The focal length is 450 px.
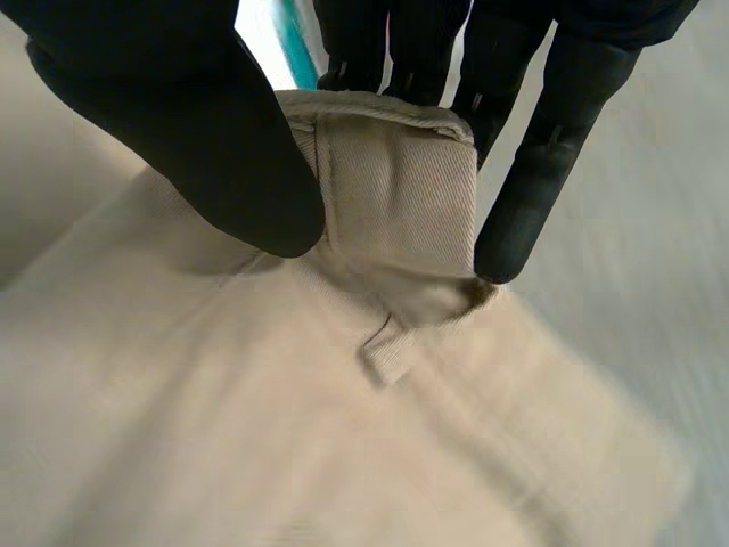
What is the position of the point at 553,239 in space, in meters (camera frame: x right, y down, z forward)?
(0.292, -0.045, 0.679)

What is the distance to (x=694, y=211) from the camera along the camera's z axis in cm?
60.9

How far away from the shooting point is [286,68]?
0.464 metres

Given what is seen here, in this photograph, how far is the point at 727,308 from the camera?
552 mm

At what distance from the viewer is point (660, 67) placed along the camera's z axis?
2.325 feet

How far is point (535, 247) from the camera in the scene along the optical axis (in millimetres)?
686

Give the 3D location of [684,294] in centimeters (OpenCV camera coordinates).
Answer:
(42.0, 3.2, 57.7)

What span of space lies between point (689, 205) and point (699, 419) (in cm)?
28.6

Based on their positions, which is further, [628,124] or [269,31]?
[628,124]

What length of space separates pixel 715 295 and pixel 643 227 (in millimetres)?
125

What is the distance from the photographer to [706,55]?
0.683 m

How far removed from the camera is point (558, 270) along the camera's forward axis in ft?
2.160

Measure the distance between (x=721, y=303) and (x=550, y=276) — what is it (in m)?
0.203

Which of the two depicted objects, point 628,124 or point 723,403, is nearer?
point 723,403

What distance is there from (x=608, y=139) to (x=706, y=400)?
1.312 ft

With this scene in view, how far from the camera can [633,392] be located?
56.1 cm

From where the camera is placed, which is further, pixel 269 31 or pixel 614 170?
pixel 614 170
